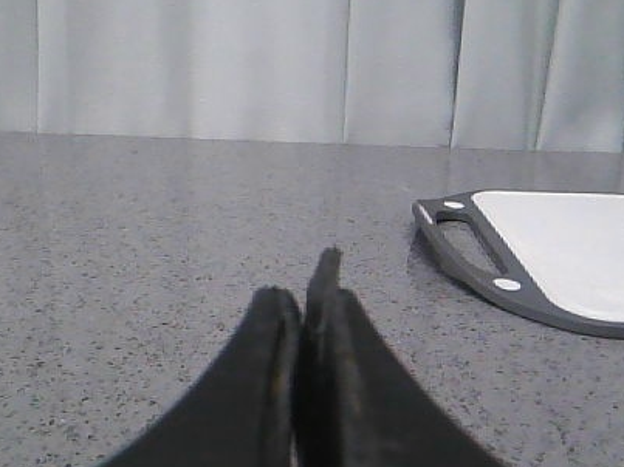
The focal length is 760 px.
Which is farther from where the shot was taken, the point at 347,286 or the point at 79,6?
the point at 79,6

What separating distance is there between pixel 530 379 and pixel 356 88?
18.58 inches

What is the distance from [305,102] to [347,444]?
0.712m

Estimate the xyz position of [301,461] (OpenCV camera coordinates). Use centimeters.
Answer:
(-0.2, 3.2, 11.1)

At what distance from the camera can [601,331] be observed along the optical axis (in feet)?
1.299

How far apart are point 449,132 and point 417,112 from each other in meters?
0.042

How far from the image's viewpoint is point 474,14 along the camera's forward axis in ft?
2.440

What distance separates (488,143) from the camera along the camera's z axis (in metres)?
0.798

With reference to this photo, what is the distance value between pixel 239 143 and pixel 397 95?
171mm

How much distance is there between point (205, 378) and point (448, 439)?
0.030 meters

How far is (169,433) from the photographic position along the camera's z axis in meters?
0.078

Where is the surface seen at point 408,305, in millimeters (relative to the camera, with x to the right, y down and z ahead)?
(53, 39, 423)

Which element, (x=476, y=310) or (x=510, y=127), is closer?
(x=476, y=310)

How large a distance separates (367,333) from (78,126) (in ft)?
2.396

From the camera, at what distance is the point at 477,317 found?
412 mm

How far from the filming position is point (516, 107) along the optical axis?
78.4cm

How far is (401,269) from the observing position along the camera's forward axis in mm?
470

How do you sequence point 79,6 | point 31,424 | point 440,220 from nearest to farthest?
point 31,424 < point 440,220 < point 79,6

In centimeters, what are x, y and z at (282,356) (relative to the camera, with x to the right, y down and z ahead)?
(-0.4, 1.6, 10.3)

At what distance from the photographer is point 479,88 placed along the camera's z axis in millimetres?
774

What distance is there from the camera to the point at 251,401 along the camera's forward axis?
8.5 cm

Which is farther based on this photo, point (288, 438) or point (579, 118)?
point (579, 118)

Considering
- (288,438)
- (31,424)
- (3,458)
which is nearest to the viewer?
(288,438)
